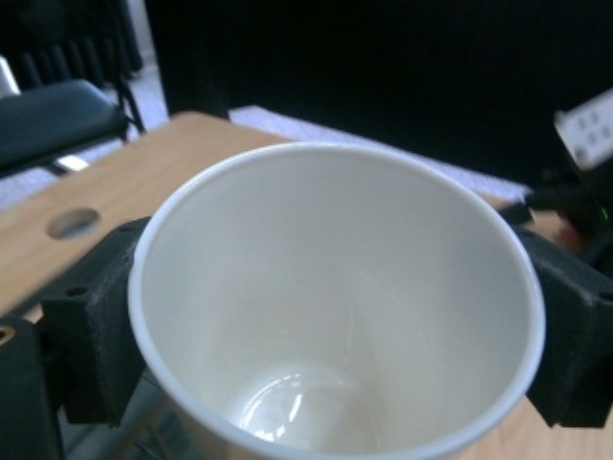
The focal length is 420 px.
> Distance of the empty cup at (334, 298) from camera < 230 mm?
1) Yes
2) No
1
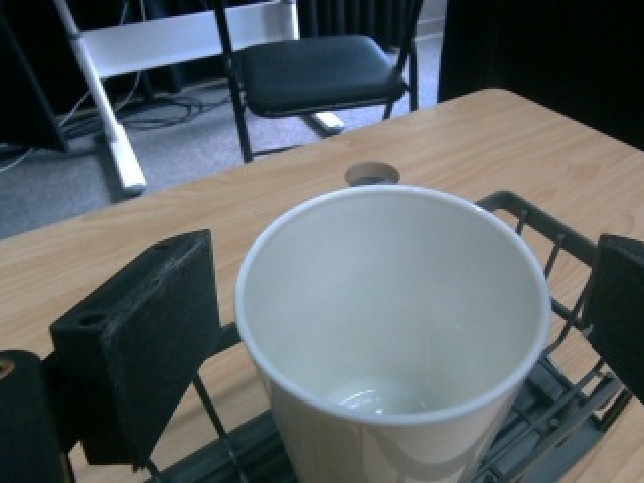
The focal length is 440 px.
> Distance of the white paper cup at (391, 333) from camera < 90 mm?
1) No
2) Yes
1
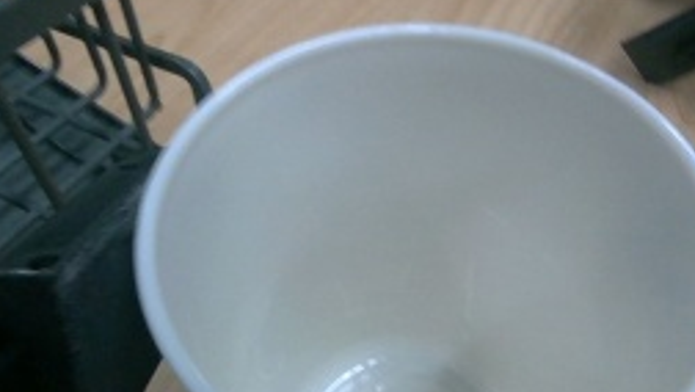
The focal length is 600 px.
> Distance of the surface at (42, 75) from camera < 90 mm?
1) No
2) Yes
1
